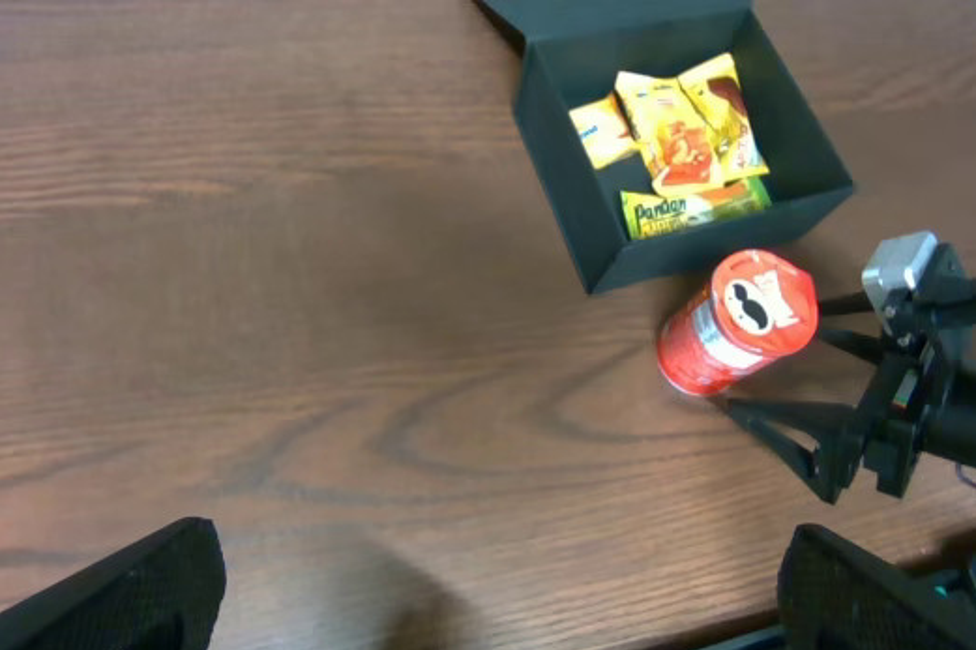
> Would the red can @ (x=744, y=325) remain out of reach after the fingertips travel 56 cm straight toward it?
no
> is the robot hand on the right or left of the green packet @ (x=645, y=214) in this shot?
left
